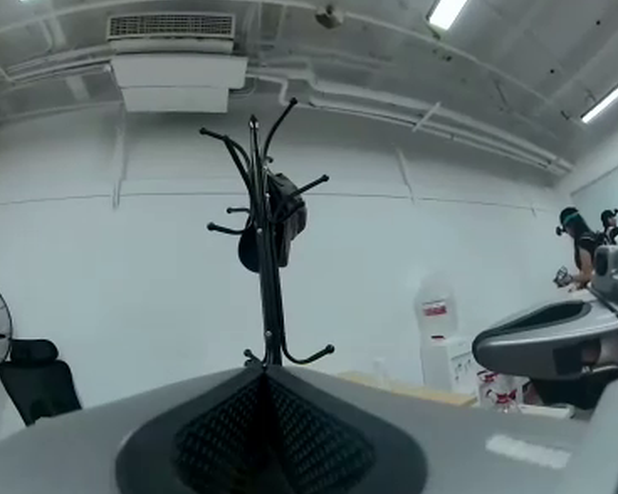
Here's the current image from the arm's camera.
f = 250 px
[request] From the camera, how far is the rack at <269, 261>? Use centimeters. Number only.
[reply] 57.7
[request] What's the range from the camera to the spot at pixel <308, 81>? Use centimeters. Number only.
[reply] 168.9
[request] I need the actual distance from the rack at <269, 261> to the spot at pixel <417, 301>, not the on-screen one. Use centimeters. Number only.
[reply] 178.5
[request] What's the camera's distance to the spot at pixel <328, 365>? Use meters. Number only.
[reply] 1.643
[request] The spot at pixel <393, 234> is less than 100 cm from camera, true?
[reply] No
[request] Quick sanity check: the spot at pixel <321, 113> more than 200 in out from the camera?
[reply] No
